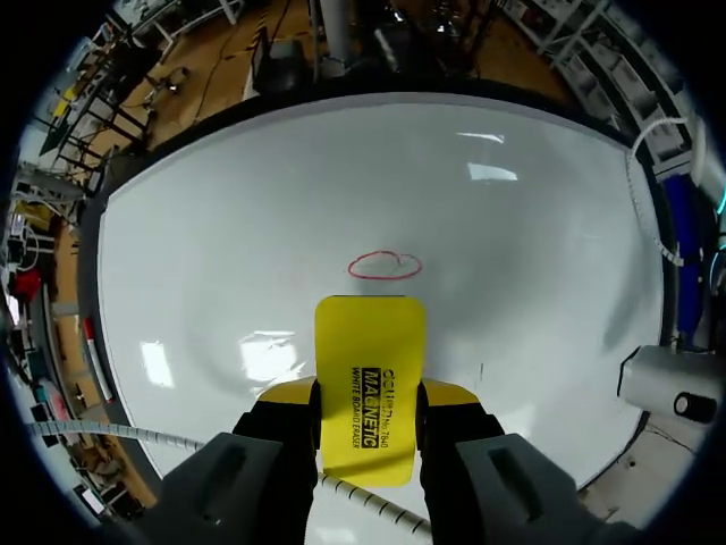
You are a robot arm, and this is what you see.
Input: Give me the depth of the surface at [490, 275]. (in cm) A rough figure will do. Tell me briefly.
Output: In camera coordinates, the surface at [490, 275] has a depth of 16 centimetres.
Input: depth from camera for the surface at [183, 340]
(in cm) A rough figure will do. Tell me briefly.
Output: The range from the camera to the surface at [183, 340] is 16 centimetres.
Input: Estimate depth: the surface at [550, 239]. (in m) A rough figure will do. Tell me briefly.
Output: The surface at [550, 239] has a depth from the camera of 0.17 metres.
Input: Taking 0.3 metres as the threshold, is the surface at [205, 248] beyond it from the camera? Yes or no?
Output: no
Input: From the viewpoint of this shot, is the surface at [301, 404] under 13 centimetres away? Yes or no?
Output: yes
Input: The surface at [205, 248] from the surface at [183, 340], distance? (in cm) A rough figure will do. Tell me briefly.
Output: distance from the surface at [205, 248] to the surface at [183, 340] is roughly 9 centimetres
